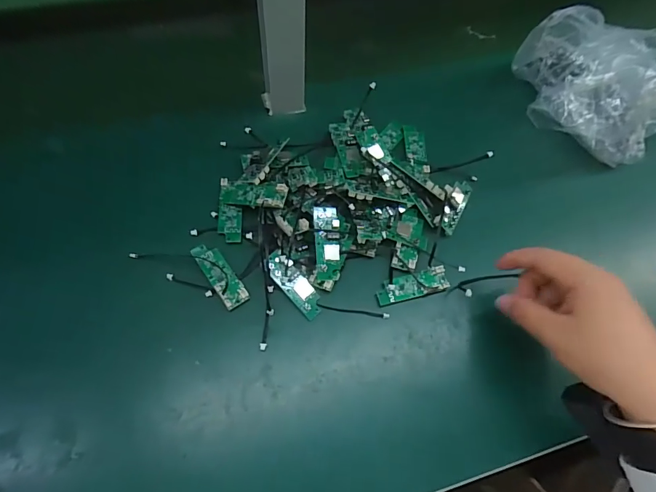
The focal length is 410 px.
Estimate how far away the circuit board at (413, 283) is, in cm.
39.1
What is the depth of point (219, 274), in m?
0.38
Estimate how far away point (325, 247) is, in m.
0.38
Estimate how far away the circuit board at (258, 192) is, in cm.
40.7
